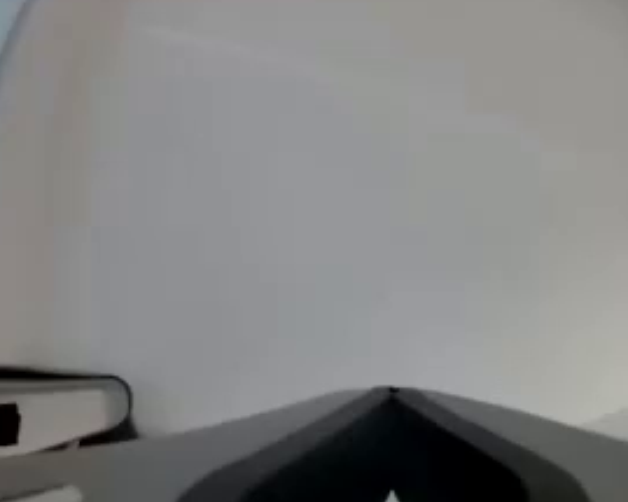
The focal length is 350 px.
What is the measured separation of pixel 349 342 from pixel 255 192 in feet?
1.465

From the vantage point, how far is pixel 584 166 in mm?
954

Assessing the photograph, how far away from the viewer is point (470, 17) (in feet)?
3.444

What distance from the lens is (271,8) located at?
1.032 metres

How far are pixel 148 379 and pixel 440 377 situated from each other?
71.7cm

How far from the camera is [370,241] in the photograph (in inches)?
35.48

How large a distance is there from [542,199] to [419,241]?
0.450 metres

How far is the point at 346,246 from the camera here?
89.8cm

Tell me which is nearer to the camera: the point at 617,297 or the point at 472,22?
the point at 617,297

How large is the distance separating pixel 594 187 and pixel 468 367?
76.9 centimetres

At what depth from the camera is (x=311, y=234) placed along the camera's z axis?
90.2cm

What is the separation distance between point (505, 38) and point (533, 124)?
1.261ft

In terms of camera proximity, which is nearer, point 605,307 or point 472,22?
point 605,307

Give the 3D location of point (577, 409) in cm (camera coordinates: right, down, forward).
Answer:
(76.3, 50.7, 82.5)

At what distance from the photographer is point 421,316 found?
87.0cm

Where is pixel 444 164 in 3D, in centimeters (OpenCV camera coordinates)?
(37.4, -25.1, 94.4)

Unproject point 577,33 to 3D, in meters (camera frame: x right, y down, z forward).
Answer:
(1.099, -0.946, 1.063)

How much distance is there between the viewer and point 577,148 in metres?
0.966

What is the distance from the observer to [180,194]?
0.914 meters

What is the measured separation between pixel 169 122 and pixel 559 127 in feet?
4.134
